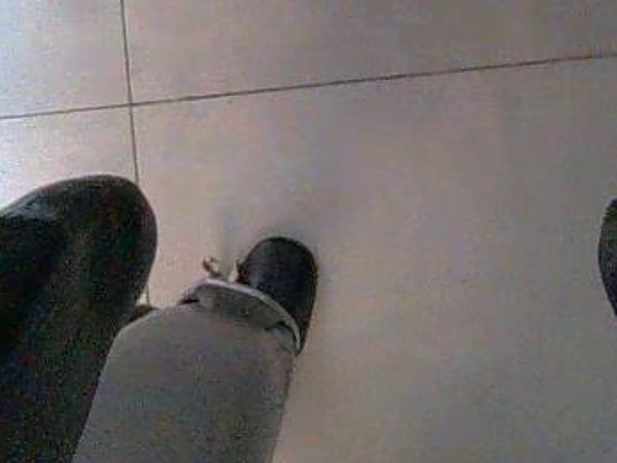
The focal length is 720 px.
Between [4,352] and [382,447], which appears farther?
[382,447]

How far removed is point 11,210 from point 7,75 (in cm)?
60.2

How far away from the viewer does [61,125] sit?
62.5 centimetres

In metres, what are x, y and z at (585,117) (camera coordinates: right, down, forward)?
(0.243, -0.099, 0.617)

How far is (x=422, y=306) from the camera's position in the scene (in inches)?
24.85

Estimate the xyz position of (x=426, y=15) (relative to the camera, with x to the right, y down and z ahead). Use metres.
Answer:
(0.103, -0.189, 0.609)

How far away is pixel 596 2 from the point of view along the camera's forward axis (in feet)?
2.002

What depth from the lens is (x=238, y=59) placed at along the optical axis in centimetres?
61.5

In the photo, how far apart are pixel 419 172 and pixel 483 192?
2.28 inches

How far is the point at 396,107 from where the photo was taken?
2.022 ft

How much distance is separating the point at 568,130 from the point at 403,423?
0.956 feet

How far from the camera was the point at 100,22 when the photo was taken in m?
0.615

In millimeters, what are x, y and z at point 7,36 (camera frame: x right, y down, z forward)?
(-264, -171, 618)

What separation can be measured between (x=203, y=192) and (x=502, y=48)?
0.951 feet

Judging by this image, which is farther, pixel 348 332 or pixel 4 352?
pixel 348 332

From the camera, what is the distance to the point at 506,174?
24.41 inches

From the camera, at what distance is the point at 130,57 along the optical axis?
617 millimetres

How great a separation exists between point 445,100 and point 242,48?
0.183 meters

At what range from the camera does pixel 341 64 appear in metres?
0.614

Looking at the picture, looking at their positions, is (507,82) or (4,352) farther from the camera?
(507,82)

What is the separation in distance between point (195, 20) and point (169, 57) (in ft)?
0.131
